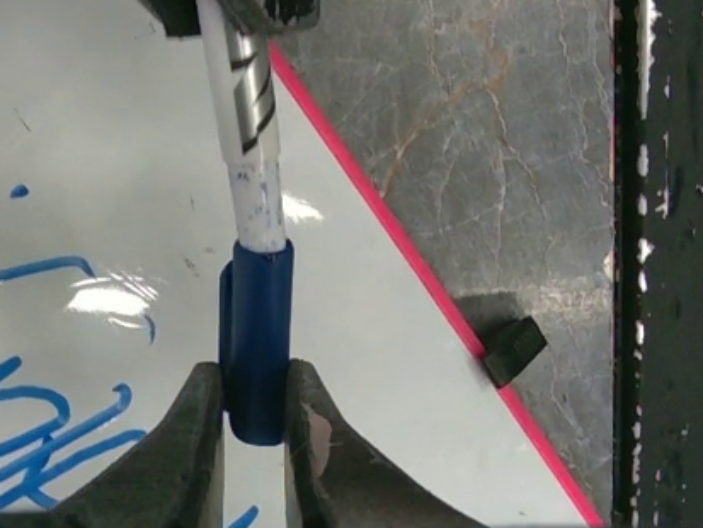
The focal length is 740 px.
How far is the point at (252, 222) from where the picture was taken? (in centimeters) Tell me briefly. I'd estimate 12.3 centimetres.
How far is the point at (683, 326) from where the picture was taken? (in centimeters) Tell me briefly. I'd estimate 30.0 centimetres.
How far is the point at (43, 21) from where the picture was taken? (in centimeters) Tell me briefly. I'd estimate 20.8 centimetres.
